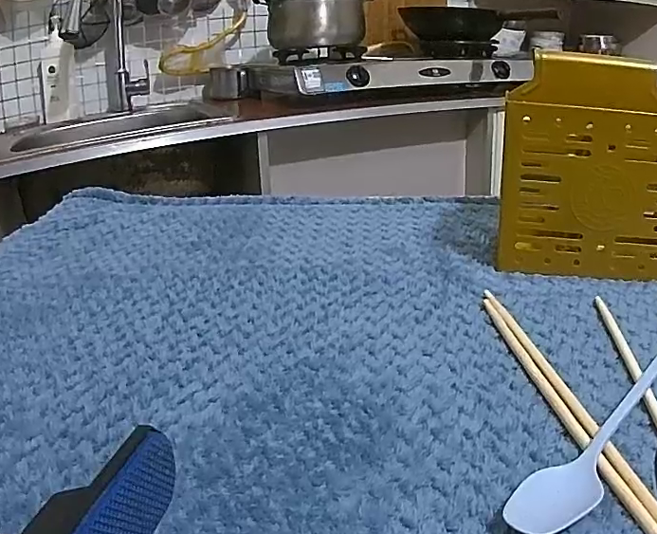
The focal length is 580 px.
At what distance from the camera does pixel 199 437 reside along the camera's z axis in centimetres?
27.3

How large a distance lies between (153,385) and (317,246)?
218mm

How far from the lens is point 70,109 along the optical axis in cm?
143.2

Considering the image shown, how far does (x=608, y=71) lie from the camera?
0.42m

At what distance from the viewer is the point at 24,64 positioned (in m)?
1.38

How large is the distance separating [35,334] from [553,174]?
1.249ft

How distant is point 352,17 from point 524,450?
1282 millimetres

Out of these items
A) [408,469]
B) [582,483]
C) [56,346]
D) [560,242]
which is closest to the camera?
[582,483]

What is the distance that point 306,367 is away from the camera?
0.33 m

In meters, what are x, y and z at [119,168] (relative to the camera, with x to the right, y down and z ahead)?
(-0.429, -0.198, 1.135)

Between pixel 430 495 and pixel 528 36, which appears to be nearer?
pixel 430 495

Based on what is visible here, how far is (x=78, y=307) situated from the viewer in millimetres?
403

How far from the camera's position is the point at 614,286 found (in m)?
0.39

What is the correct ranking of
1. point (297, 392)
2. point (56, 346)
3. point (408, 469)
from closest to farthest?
point (408, 469), point (297, 392), point (56, 346)

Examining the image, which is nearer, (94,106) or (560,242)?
(560,242)

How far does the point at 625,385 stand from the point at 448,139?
1.21 meters

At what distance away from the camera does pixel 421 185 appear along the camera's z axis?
4.704 ft

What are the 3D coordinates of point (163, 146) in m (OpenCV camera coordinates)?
(-0.344, -0.245, 1.160)

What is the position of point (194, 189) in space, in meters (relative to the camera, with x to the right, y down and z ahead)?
(-0.287, -0.164, 1.225)

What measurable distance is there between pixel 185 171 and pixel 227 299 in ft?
2.81

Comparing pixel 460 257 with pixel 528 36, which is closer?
pixel 460 257

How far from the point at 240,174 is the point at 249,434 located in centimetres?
100.5

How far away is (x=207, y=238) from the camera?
0.53 m
